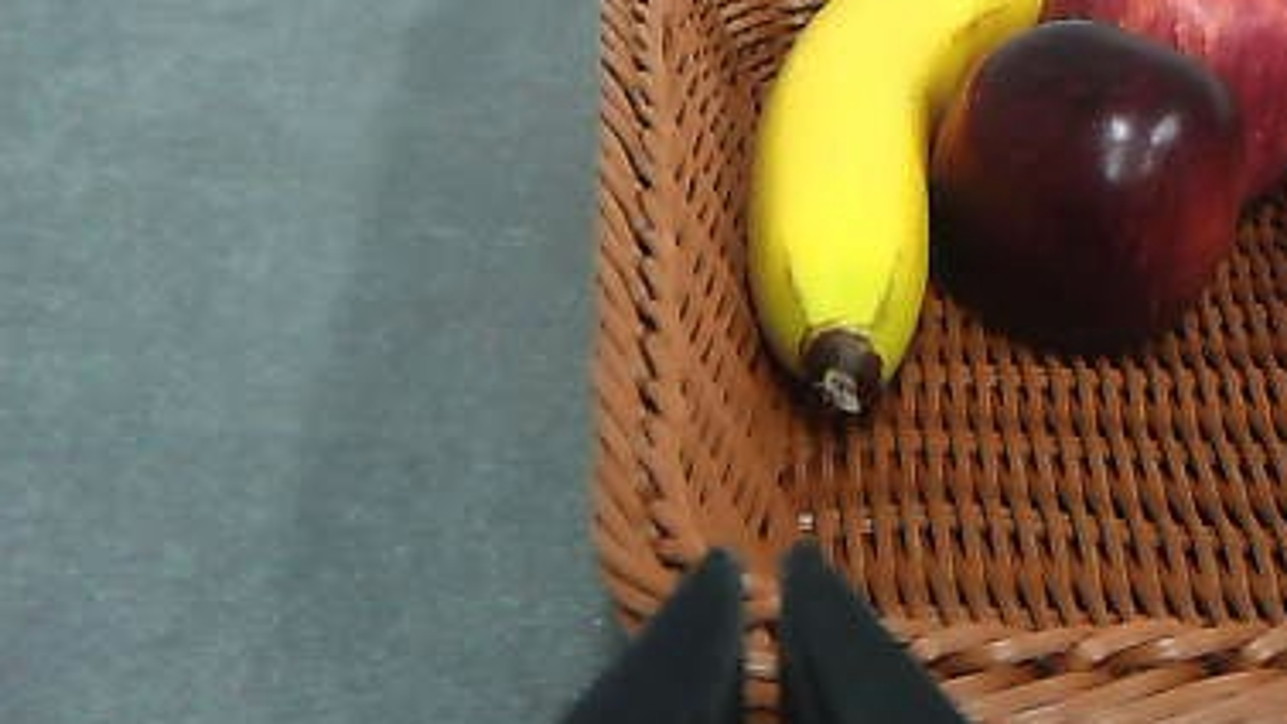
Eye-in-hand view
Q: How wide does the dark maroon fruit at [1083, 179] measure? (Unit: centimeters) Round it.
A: 6 centimeters
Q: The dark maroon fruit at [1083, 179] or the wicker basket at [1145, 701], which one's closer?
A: The wicker basket
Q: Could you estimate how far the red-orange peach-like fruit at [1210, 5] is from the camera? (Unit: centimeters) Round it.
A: 34 centimeters
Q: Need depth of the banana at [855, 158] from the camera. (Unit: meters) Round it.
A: 0.31 meters
